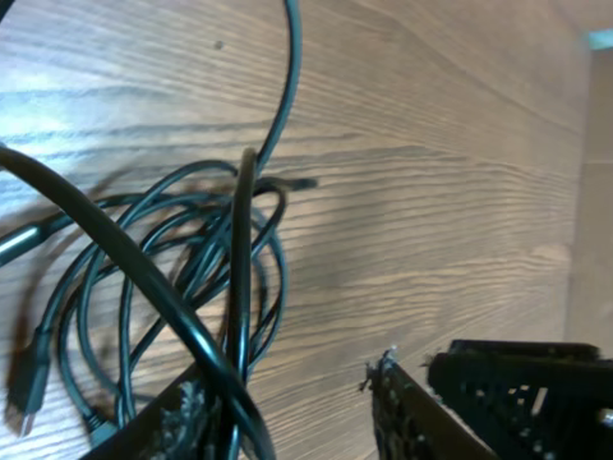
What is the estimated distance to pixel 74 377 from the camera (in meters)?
0.20

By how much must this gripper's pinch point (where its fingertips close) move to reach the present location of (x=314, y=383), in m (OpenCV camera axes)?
(0.008, 0.085, 0.226)

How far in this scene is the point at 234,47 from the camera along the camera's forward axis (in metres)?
0.24

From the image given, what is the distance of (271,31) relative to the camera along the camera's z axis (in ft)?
0.86

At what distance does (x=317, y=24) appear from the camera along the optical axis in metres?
0.29

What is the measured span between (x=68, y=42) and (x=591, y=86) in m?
0.94

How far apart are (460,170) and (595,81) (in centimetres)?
57.2

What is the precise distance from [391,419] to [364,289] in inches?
10.96

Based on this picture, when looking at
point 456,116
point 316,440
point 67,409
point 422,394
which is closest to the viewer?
point 422,394

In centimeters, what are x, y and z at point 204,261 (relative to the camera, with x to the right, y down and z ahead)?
(-5.8, 1.8, 23.7)

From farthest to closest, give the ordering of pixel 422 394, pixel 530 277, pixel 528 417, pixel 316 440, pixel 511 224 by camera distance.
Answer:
pixel 530 277
pixel 511 224
pixel 316 440
pixel 528 417
pixel 422 394

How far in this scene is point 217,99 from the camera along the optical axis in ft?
0.79

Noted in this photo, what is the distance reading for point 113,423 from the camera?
211mm

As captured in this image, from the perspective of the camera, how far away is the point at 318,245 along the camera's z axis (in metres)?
0.31

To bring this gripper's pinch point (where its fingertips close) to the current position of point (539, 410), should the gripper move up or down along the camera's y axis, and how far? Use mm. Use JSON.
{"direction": "down", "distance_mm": 36}

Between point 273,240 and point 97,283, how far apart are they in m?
0.11

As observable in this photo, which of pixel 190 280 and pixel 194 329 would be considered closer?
pixel 194 329

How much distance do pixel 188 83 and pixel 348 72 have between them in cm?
13.7

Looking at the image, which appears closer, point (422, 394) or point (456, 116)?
point (422, 394)

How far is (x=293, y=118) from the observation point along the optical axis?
281mm

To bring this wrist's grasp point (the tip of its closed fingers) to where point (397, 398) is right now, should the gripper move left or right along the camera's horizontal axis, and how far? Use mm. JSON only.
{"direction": "right", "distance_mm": 18}

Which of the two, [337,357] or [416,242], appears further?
[416,242]

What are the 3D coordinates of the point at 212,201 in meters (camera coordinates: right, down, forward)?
(-0.054, -0.017, 0.239)

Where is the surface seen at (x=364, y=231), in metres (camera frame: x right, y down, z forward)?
(0.048, 0.002, 0.347)

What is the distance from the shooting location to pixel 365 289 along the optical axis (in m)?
0.35

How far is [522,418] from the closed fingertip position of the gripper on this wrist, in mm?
116

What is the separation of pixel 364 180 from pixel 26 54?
23.8 centimetres
